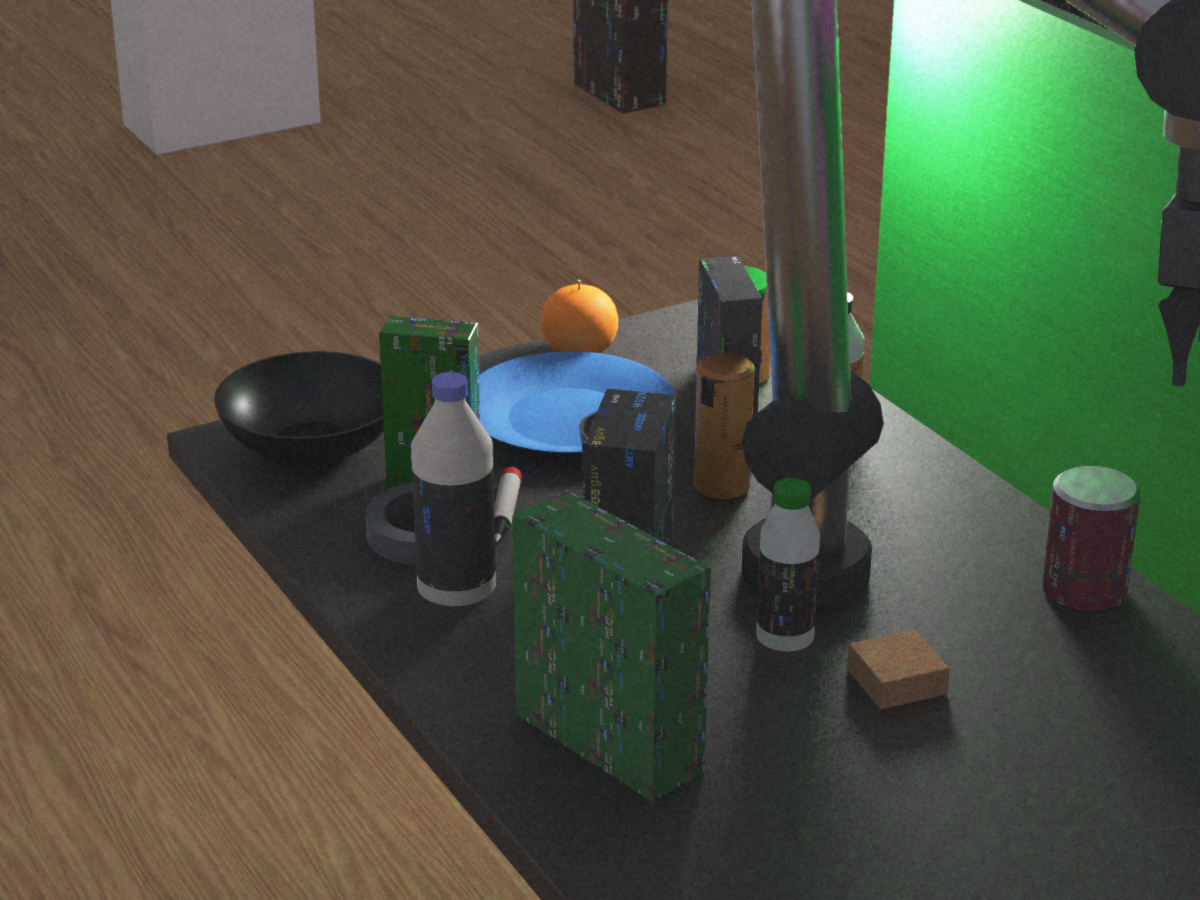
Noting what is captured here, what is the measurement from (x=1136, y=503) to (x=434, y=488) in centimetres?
59.8

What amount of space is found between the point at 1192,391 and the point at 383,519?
31.67 inches

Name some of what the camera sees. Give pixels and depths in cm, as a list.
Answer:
- plate (555,395): 235.5 cm
- bottle (453,499): 196.8 cm

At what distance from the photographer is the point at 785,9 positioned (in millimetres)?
1799

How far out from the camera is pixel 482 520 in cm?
199.1

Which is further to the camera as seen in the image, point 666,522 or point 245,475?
point 245,475

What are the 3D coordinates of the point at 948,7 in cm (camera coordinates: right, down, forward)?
(37.0, -47.0, 245.7)

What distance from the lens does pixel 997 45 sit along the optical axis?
7.878 ft

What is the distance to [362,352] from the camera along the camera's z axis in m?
4.175

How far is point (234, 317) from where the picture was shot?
4.300 m

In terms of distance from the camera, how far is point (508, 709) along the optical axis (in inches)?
74.26

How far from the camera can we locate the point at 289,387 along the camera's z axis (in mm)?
2322

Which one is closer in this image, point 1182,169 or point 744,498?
point 1182,169

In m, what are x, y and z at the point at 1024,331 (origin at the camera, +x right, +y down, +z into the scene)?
(0.455, -0.127, 2.480)

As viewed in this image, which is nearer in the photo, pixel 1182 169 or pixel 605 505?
pixel 1182 169

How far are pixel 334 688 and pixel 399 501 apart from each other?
117.1 centimetres

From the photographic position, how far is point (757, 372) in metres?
2.185

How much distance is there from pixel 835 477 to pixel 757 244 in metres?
2.670
